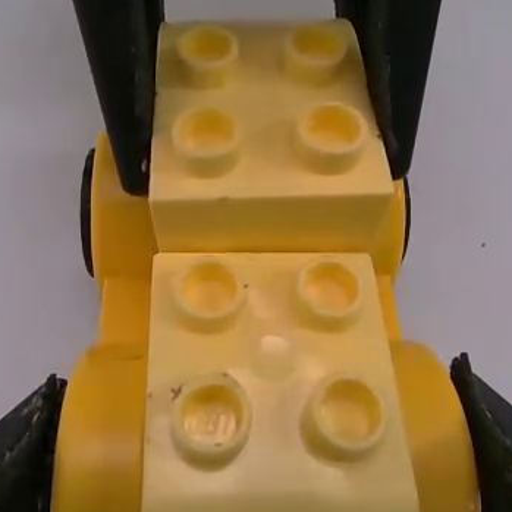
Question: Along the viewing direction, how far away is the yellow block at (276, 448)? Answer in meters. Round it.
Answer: 0.07

